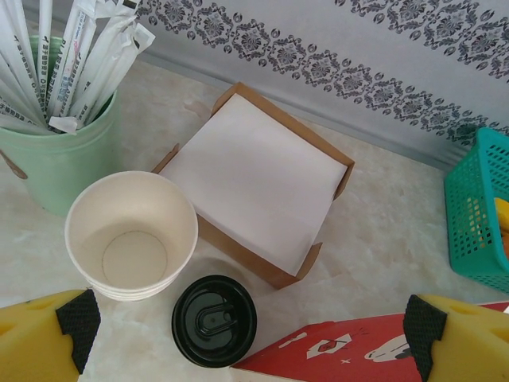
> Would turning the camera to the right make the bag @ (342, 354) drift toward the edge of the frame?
No.
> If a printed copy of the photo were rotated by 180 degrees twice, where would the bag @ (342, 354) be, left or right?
Right.
